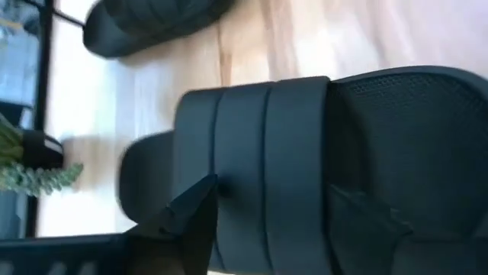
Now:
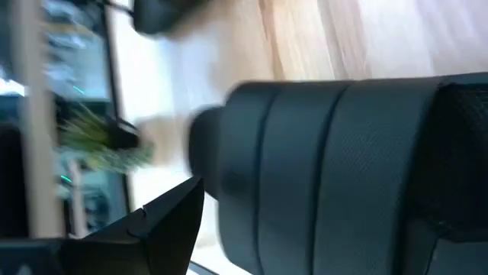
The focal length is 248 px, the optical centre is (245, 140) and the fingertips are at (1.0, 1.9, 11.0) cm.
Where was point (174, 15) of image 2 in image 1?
[132, 44]
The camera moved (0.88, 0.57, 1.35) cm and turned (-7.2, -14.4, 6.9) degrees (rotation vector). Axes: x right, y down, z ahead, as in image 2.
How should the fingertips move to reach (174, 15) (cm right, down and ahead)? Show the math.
In image 1: (132, 44)
Lens distortion: small, but the point shifts too little to triangulate reliably
Estimated depth ≈ 28.0 cm
Right of the camera = (x - centre x) * depth / focal length = (174 - 245) * 28.0 / 248 = -8.0 cm
Down from the camera = (y - centre y) * depth / focal length = (15 - 140) * 28.0 / 248 = -14.1 cm
Offset = (right, down, depth) - fingertips = (-8.0, -14.1, 28.0) - (1.0, 1.9, 11.0) = (-9.0, -16.0, 17.0) cm
Between the fingers? no
